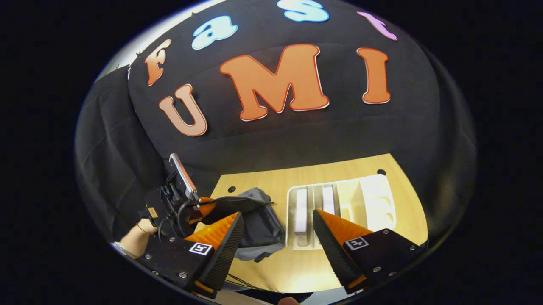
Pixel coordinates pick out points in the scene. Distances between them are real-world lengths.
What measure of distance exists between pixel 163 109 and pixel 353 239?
854 mm

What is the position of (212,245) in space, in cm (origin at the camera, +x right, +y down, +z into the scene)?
(-4.6, 7.8, 7.4)

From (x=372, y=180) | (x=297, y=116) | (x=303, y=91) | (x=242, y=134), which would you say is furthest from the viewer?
(x=242, y=134)

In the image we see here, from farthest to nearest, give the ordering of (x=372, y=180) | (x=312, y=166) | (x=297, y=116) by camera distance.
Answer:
(x=312, y=166) → (x=297, y=116) → (x=372, y=180)

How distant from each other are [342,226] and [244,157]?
27.27 inches

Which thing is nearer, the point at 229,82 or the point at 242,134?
the point at 229,82

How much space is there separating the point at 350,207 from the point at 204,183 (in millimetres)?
945

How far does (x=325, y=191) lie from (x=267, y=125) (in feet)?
1.246

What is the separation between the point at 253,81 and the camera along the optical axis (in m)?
0.412

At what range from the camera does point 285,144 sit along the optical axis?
647 millimetres

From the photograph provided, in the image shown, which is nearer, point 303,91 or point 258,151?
point 303,91

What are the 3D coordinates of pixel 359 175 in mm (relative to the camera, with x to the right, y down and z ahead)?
(467, 117, 610)

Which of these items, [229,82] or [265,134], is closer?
[229,82]

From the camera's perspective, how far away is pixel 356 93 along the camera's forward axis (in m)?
0.407

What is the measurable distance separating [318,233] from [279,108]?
1.593 feet

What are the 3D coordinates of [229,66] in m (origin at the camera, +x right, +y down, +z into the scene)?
(-0.153, -0.365, 0.367)

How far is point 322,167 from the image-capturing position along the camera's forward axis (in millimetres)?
748

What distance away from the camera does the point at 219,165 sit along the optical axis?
2.711 ft

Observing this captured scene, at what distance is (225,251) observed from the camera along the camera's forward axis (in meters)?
0.075

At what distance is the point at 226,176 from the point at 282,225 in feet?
1.886

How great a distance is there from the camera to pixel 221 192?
770 millimetres

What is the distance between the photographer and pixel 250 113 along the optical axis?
0.522m

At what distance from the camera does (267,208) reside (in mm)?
537
